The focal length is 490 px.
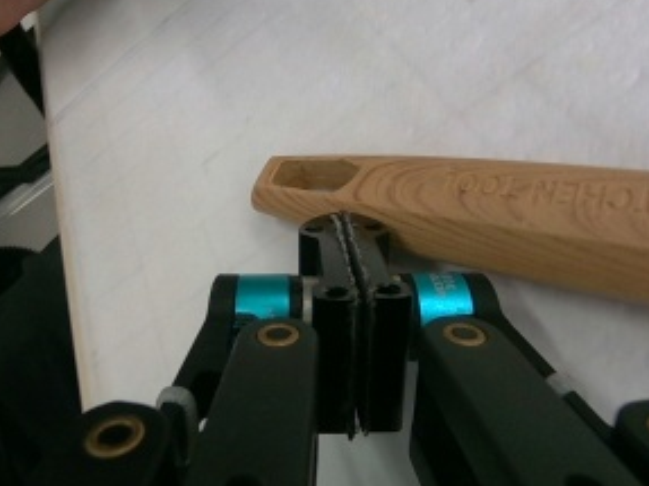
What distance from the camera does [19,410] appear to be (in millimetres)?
232

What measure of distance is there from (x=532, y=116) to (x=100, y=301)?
0.421 feet

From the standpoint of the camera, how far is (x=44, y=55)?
0.771 ft

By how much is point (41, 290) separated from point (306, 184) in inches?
8.19

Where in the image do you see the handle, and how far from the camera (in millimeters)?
(537,224), 89 millimeters

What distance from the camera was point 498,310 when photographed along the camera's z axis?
0.079m

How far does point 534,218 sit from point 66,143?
0.178 m

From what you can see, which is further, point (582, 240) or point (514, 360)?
point (582, 240)

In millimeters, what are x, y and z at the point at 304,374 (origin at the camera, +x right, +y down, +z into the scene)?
(-3, 16, 60)

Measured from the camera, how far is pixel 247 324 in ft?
0.232

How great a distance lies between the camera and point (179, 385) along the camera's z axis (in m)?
0.069

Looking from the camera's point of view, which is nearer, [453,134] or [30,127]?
[453,134]

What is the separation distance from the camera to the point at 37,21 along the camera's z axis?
10.07 inches

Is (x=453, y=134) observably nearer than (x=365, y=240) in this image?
No

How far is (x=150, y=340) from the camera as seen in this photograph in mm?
132

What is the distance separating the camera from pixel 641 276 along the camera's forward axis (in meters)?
0.082

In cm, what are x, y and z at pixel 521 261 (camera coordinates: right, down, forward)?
(3.2, 0.3, 8.3)

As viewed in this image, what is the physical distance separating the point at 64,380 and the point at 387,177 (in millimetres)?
211
